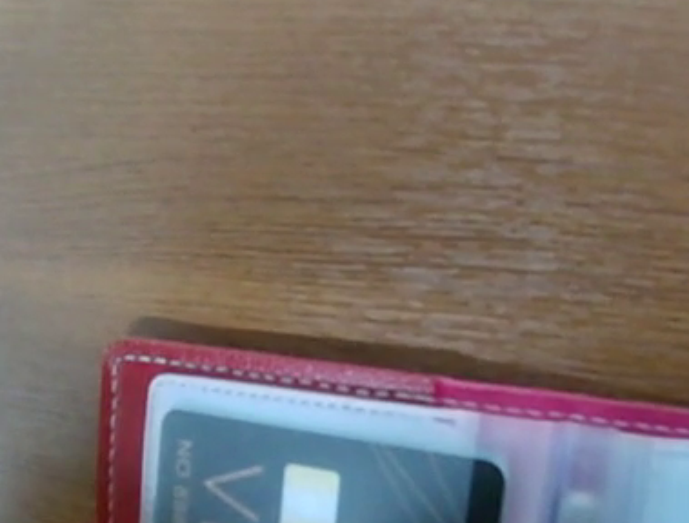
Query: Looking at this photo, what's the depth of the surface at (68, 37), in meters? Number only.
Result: 0.152
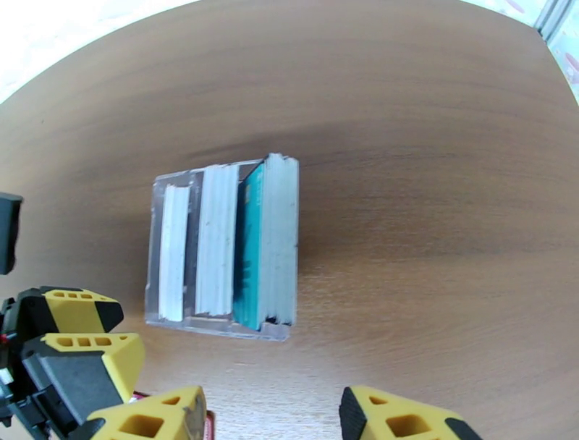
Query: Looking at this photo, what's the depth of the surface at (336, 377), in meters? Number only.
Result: 0.213
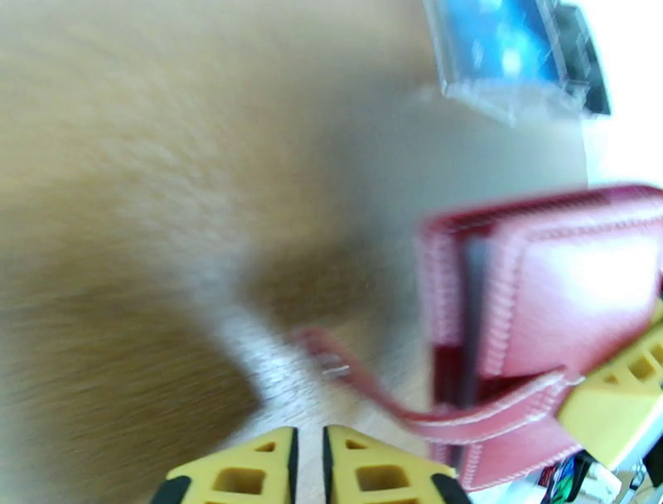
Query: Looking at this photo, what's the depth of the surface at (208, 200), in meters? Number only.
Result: 0.085
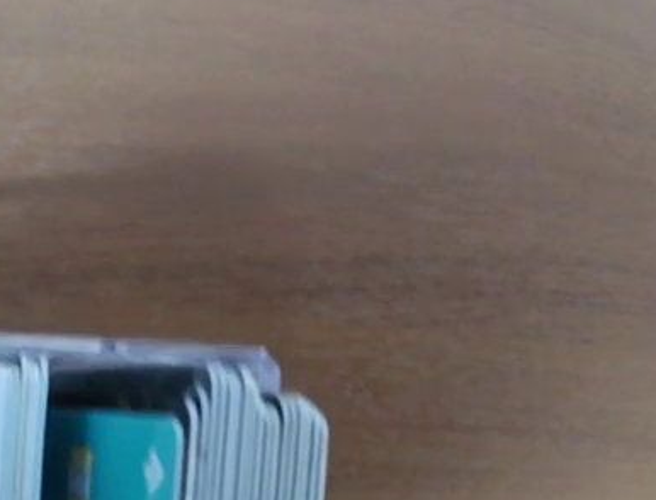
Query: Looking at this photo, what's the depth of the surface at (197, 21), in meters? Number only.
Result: 0.177
